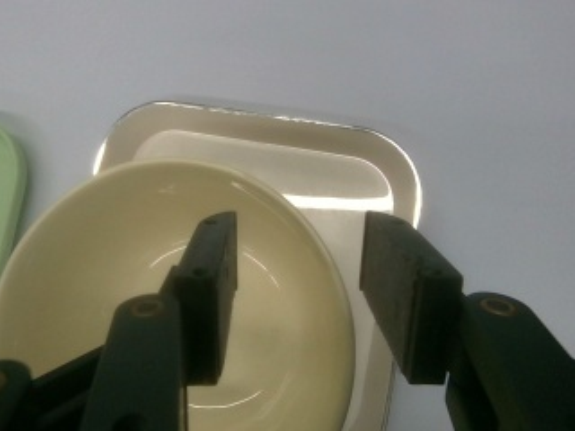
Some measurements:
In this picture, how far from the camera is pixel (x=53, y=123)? approx. 20.9 cm
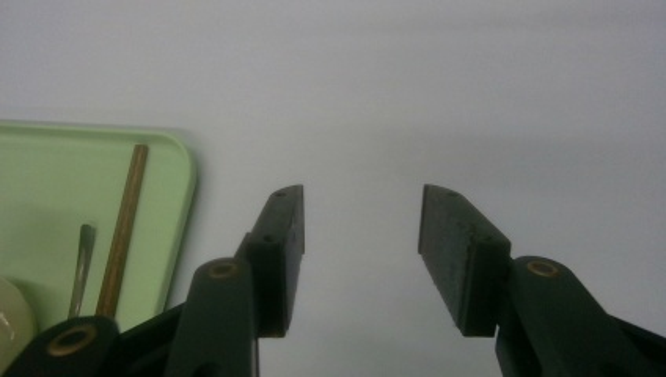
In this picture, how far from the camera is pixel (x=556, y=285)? approx. 6.3 cm
